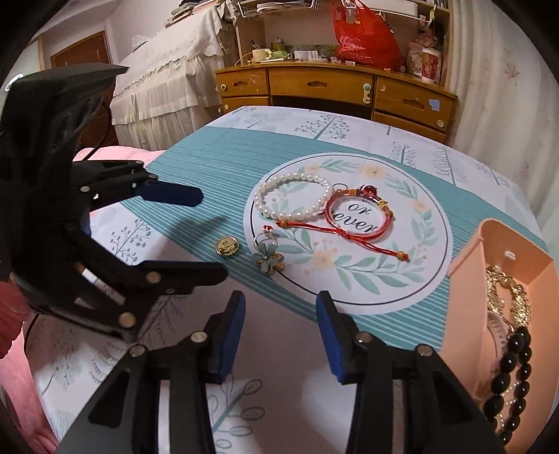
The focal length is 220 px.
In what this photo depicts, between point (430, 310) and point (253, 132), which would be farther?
point (253, 132)

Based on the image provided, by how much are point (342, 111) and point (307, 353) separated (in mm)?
948

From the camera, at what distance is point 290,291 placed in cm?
14.1

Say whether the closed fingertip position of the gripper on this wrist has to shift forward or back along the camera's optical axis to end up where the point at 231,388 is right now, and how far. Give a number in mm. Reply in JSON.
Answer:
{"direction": "back", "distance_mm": 26}

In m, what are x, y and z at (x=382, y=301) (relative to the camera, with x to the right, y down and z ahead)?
(0.069, 0.042, 0.129)

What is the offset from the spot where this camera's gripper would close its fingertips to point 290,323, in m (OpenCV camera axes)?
(0.005, 0.016, -0.002)

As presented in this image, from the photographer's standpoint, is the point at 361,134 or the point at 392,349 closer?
the point at 392,349

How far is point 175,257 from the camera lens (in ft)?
0.551

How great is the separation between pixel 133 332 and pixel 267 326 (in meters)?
0.080

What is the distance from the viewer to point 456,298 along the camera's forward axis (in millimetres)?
109

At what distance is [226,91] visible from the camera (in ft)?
3.049

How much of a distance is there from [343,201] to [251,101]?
40.15 inches

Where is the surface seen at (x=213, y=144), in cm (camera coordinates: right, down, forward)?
(-10.5, -15.1, 30.1)

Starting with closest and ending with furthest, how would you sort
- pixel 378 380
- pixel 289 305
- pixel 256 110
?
pixel 378 380 → pixel 289 305 → pixel 256 110

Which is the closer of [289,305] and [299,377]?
[299,377]

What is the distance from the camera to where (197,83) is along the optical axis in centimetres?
91.0

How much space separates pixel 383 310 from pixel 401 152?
0.781ft

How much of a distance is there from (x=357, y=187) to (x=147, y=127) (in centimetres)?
172.1

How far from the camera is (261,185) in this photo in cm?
21.2

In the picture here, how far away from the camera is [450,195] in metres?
0.191

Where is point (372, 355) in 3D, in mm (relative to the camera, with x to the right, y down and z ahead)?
(34, 42, 66)

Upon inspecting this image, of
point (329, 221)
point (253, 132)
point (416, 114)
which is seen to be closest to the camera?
point (329, 221)

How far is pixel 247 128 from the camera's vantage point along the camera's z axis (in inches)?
12.99

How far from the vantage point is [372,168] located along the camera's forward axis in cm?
22.5

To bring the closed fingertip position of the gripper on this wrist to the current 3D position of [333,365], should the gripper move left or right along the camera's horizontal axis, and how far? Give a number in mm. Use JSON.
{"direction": "right", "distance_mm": 20}

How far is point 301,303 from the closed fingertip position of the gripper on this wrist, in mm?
15

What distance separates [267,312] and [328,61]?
3.442 ft
